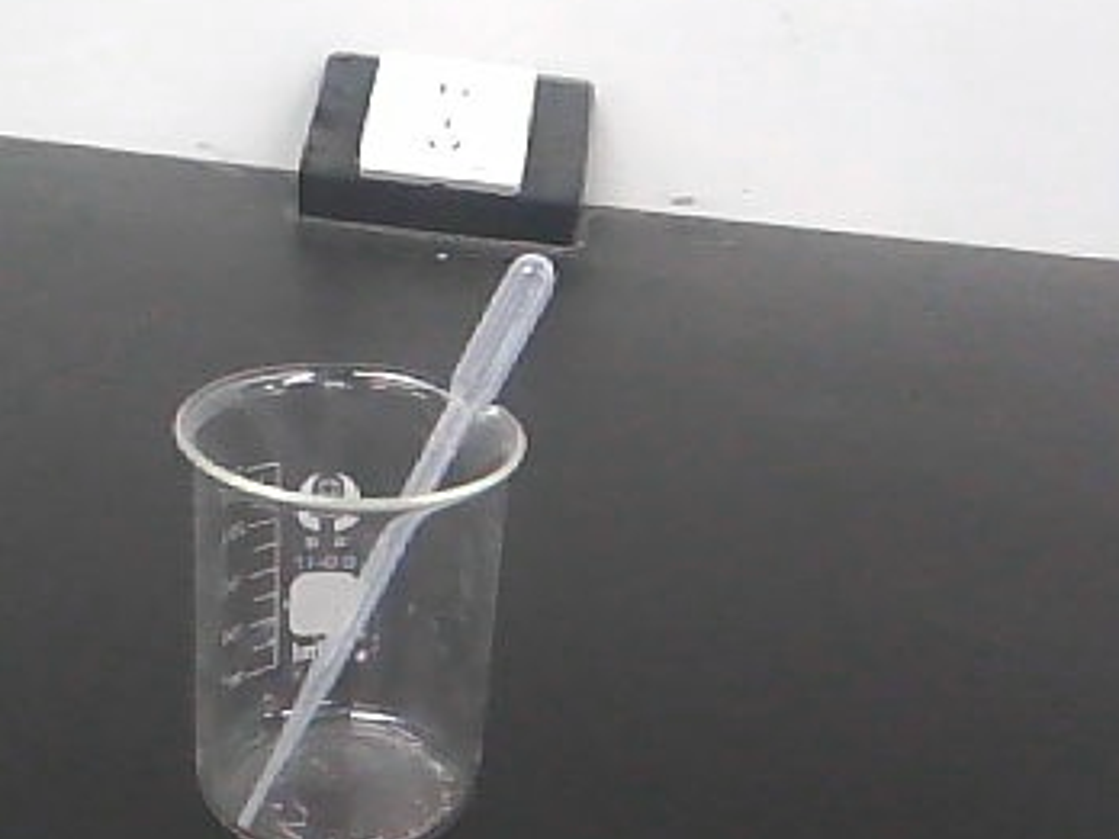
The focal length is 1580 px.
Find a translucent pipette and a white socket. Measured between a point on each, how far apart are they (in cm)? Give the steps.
Translucent pipette: at (490, 345), depth ≈ 37.7 cm
White socket: at (451, 136), depth ≈ 83.4 cm
Gap across the image ≈ 17.9 cm
Depth gap = 83.4 − 37.7 = 45.7 cm
Total distance = √(gap across the image² + depth gap²) = √(17.9² + 45.7²) = 49.1 cm
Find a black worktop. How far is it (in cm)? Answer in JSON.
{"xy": [1078, 657], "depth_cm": 48.9}
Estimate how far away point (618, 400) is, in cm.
64.2
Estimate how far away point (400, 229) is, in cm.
82.1
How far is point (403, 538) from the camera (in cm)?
32.6
